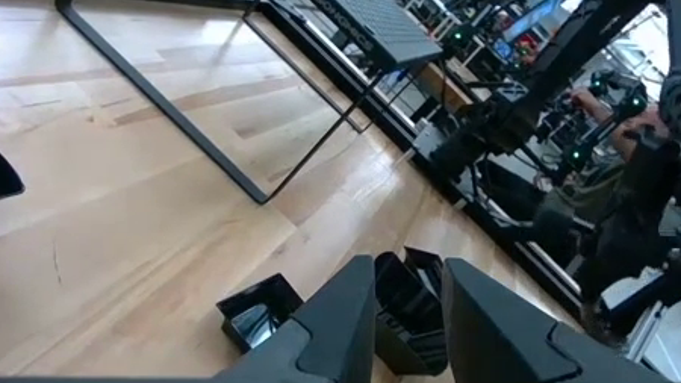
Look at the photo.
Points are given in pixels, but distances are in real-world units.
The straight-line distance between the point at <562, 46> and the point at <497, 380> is 27.0 in.
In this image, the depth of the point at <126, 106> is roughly 15.0 in.
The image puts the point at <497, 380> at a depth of 2.9 in.
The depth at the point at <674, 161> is 18.4 in.
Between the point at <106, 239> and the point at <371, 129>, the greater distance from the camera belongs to the point at <371, 129>.
